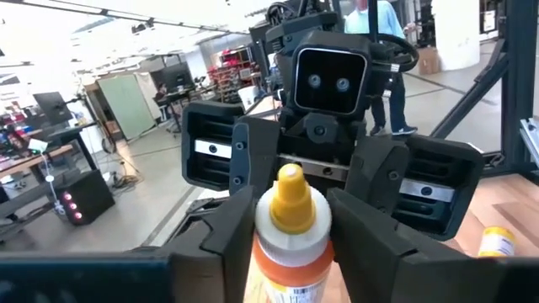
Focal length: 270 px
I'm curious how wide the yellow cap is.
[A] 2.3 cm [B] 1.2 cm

[B]

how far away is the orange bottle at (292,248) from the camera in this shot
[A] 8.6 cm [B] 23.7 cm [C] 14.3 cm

[A]

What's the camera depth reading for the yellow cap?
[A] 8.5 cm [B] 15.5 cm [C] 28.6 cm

[A]

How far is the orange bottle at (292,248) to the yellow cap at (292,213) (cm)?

1.2 cm

